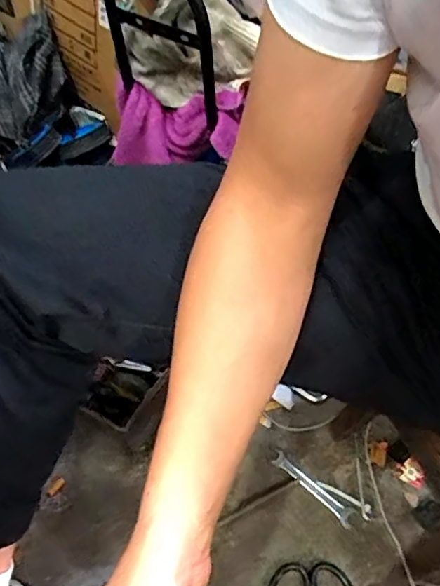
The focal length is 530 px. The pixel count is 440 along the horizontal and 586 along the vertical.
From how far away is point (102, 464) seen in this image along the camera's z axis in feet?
2.365

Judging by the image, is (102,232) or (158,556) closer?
(158,556)

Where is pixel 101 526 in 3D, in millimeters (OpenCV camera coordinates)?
(-159, 312, 709)

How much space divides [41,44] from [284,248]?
0.809 metres

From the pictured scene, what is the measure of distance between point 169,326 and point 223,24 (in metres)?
0.396

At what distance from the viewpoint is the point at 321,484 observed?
0.735 m

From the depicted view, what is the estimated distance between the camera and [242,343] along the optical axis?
0.353m

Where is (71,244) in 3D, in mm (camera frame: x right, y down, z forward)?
(-107, -35, 383)

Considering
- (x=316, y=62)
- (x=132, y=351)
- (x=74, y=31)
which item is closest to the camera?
(x=316, y=62)

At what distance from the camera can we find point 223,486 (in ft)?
1.150

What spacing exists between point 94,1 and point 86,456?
2.304 feet

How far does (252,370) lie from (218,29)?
0.444 meters

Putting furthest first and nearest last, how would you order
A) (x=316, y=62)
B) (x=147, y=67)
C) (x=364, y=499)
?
(x=364, y=499) > (x=147, y=67) > (x=316, y=62)

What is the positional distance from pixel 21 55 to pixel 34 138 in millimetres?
142

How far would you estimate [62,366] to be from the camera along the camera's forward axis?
17.78 inches

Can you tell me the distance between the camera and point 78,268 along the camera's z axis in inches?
15.16

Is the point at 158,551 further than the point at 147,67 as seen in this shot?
No

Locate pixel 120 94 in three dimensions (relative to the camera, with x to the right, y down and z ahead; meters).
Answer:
(-0.126, -0.251, 0.678)

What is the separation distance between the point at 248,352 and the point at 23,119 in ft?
2.609

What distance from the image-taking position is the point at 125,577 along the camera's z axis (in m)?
0.321

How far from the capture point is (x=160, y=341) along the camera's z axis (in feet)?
1.409

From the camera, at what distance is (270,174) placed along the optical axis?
0.337 metres

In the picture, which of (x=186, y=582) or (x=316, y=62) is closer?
(x=316, y=62)
